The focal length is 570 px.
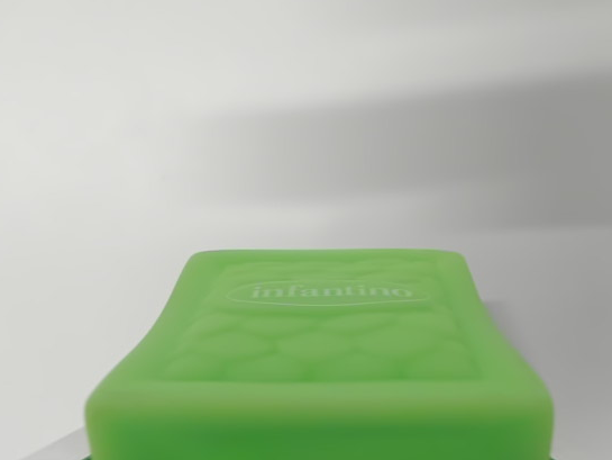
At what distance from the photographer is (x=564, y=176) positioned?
253 mm

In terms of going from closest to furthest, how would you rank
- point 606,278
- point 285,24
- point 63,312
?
1. point 285,24
2. point 606,278
3. point 63,312

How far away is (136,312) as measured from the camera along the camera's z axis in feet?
0.930

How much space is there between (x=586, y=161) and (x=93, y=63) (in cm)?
22.1

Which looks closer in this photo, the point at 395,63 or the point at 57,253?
the point at 395,63

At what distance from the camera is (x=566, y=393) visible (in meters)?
0.281

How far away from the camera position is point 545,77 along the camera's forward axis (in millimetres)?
243

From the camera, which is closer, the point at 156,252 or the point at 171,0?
the point at 171,0

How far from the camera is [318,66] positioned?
248 millimetres

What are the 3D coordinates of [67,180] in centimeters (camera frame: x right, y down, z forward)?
(-10.8, -2.2, 26.8)

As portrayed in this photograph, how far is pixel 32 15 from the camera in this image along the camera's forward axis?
250 millimetres

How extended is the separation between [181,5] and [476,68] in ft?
0.420

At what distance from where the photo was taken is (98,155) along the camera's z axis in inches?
10.39

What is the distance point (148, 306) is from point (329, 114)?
12.8 cm

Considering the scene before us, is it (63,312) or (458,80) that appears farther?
(63,312)

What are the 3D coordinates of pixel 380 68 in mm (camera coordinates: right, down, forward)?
(32, -70, 246)

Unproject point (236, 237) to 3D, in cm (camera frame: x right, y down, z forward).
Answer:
(-3.3, 0.4, 27.0)

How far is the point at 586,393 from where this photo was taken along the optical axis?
280 mm

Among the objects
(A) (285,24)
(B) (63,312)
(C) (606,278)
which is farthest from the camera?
(B) (63,312)

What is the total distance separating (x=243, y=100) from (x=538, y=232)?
0.148 metres

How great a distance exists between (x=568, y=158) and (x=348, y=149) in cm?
9.9

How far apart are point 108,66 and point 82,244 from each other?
0.272 feet

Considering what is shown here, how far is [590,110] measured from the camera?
24.5 centimetres
